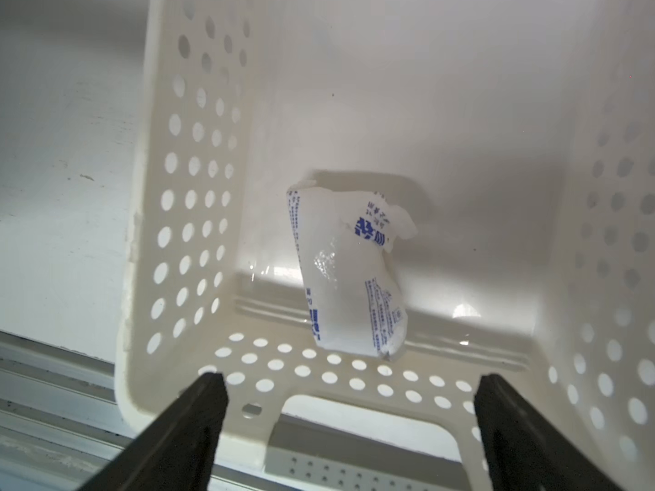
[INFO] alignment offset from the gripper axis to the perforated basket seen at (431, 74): 4.9 cm to the right, 7.6 cm up.
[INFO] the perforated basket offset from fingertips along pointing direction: 13.2 cm.
